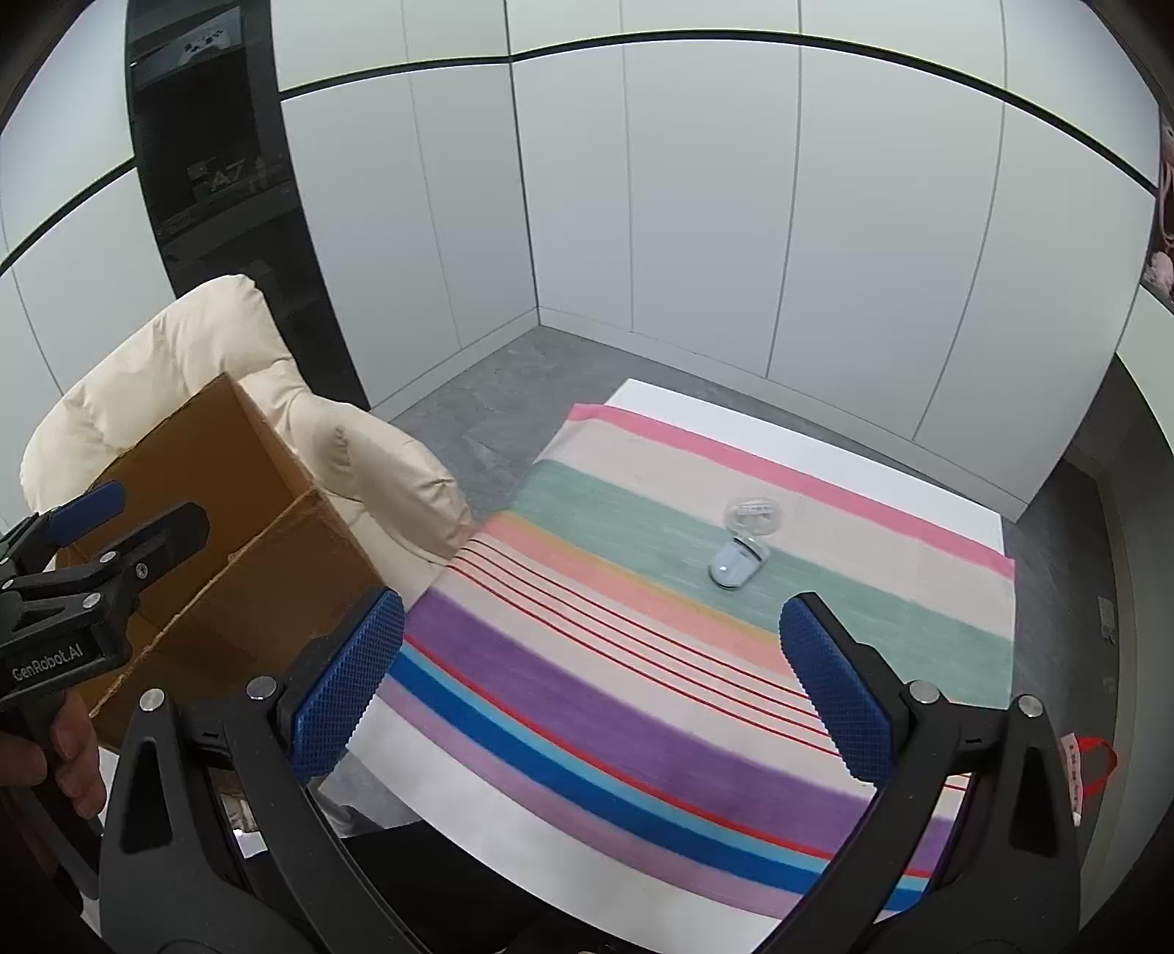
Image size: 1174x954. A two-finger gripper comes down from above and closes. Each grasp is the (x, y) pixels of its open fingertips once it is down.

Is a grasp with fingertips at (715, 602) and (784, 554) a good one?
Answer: No

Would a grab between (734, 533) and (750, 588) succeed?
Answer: No

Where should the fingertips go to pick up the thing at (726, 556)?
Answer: [[715, 544], [770, 575]]

